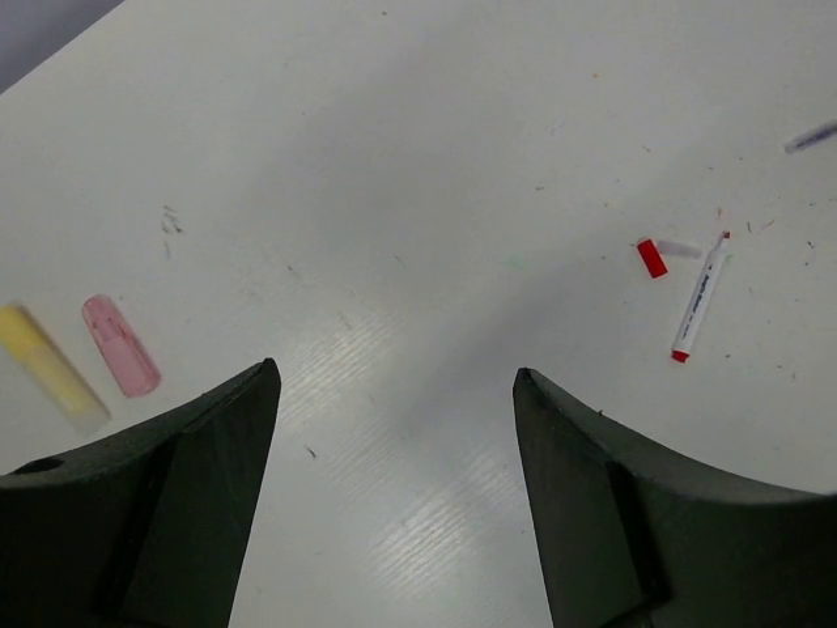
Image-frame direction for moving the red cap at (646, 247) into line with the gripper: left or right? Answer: left
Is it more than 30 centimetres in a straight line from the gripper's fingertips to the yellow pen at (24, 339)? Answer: Yes
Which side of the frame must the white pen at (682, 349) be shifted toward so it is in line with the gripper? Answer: left
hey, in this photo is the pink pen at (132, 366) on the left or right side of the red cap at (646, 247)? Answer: left
